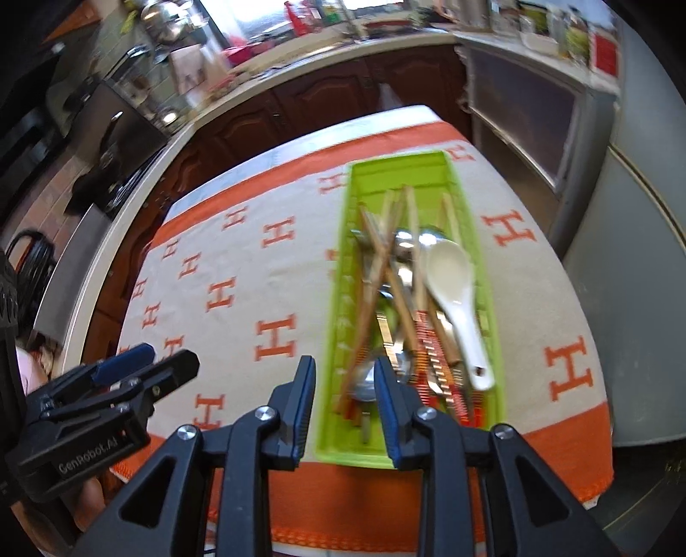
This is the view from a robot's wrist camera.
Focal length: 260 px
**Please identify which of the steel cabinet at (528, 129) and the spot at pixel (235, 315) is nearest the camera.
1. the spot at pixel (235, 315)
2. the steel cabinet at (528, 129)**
1.

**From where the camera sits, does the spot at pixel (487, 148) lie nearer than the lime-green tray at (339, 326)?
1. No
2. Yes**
1.

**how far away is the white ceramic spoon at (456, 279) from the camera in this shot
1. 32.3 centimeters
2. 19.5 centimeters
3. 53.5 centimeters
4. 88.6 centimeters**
2.

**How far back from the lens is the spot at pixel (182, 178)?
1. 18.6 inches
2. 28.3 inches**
2.

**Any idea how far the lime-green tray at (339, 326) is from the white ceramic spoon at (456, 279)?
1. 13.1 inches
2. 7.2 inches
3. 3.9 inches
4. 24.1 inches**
3.

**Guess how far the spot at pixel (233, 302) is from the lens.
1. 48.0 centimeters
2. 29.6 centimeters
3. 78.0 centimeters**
2.

